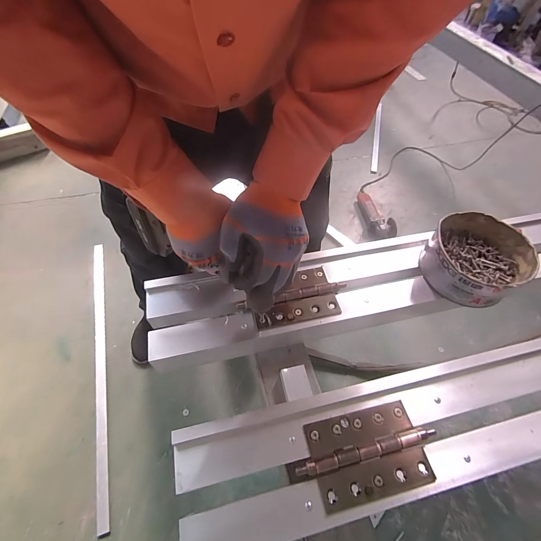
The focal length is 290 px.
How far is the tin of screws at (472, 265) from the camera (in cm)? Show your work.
Endpoints: (418, 260), (539, 260)
True size ≈ 22.4 cm
Size in the image = 539 - 418 = 121 px
Distance from the camera = focal length · true size / size in the image = 290 · 22.4 / 121 = 53.7 cm
